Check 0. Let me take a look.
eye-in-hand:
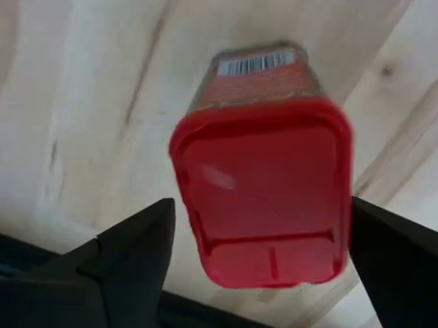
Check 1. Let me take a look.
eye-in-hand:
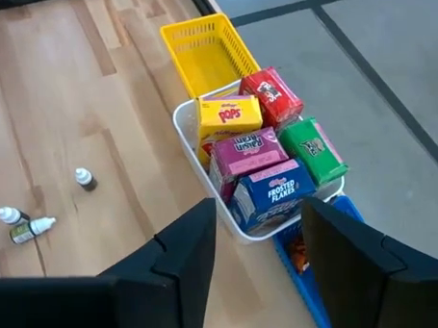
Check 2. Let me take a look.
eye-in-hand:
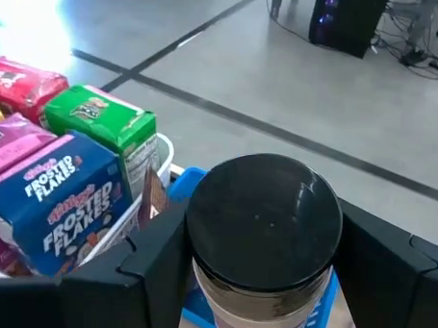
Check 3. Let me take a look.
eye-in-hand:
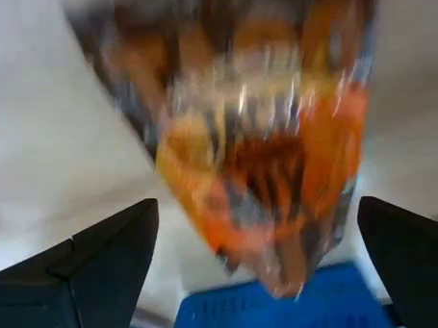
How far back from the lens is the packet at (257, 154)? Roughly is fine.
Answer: 100 mm
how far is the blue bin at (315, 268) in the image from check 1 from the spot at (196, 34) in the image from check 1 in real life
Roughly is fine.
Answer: 498 mm
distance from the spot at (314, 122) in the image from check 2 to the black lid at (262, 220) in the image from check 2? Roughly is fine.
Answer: 1778 mm
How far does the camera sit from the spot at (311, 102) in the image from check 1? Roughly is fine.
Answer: 1558 mm
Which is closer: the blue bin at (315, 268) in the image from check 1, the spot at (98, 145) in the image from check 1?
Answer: the blue bin at (315, 268) in the image from check 1
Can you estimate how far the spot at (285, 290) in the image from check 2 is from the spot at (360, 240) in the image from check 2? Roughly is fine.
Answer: 23 mm
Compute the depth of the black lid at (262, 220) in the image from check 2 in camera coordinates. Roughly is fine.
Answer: 86 mm
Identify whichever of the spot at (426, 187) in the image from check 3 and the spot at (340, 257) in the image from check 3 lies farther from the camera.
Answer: the spot at (340, 257) in the image from check 3
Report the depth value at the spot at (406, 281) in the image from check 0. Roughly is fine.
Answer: 71 mm
